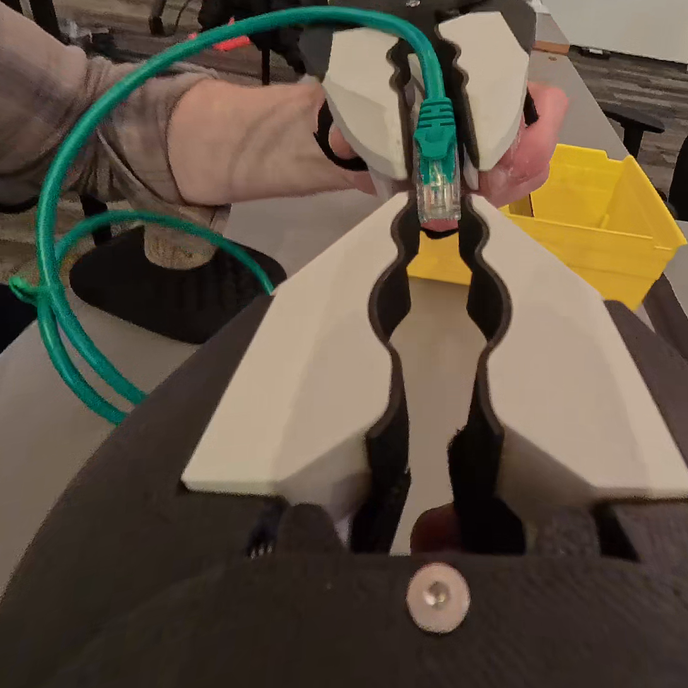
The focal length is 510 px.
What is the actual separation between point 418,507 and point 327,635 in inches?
13.03

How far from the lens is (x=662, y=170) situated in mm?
2397

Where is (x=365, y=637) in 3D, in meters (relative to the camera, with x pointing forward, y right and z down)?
(0.053, 0.003, 0.026)

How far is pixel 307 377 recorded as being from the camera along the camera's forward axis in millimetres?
82

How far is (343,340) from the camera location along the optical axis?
3.44 inches

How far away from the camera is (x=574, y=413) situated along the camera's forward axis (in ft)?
0.235

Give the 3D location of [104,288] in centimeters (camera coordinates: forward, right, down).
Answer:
(49.1, -20.2, -5.9)

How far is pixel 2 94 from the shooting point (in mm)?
364

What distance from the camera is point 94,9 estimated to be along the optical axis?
352.9 cm

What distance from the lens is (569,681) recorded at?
0.157 ft

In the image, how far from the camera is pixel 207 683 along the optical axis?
0.175 feet

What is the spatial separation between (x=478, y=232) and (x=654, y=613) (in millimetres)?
82

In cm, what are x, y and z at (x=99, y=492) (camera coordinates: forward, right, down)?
(7.3, -2.8, 1.6)

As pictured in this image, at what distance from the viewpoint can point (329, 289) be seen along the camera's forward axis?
0.098m
